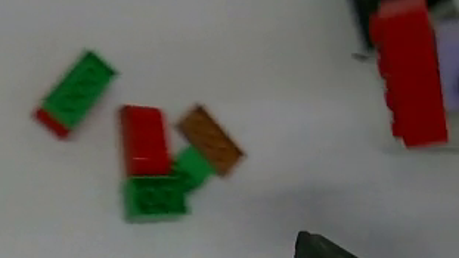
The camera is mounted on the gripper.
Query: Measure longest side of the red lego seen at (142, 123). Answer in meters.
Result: Approximately 0.057 m
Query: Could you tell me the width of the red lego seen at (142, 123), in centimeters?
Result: Approximately 3.4 cm
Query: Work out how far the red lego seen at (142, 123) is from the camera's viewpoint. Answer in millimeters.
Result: Approximately 456 mm
